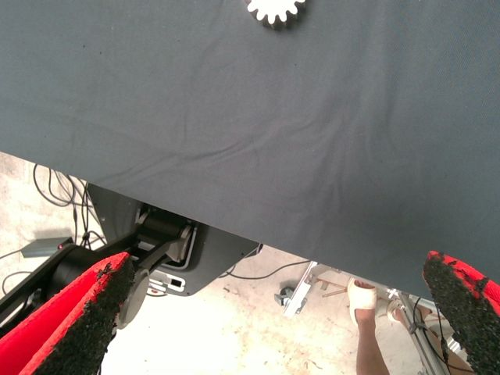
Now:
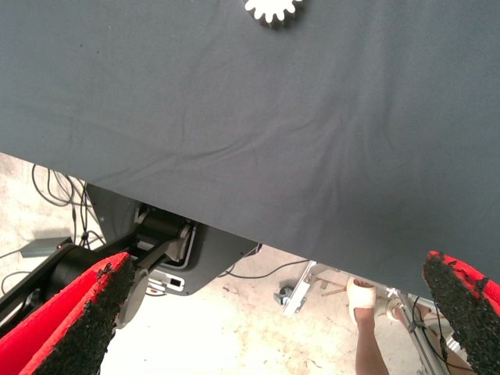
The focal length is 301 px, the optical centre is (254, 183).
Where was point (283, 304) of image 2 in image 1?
[283, 305]
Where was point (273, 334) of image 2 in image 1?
[273, 335]
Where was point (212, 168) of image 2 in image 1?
[214, 168]
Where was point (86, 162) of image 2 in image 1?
[88, 162]
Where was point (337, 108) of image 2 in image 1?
[339, 109]
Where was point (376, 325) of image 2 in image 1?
[377, 326]
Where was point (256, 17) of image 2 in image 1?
[259, 18]
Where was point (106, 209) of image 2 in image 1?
[107, 210]
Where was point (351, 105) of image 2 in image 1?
[353, 106]
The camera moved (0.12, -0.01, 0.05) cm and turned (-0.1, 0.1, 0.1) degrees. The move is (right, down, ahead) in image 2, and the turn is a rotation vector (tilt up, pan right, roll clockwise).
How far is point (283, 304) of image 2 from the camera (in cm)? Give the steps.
Same point in image 1: (283, 305)
Lens distortion: small
With the camera's turn undone = (283, 305) rotated by (0.1, -0.1, -0.1) degrees = (283, 304)
Disparity in x = 283 - 283 = 0 px, too small to triangulate
Depth ≈ 128.1 cm
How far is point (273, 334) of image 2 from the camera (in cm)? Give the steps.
Same point in image 1: (273, 335)
Lens distortion: small
With the camera's turn undone = (273, 335) rotated by (0.1, -0.1, -0.1) degrees = (273, 334)
Disparity in x = 273 - 273 = 0 px, too small to triangulate
Depth ≈ 143.8 cm
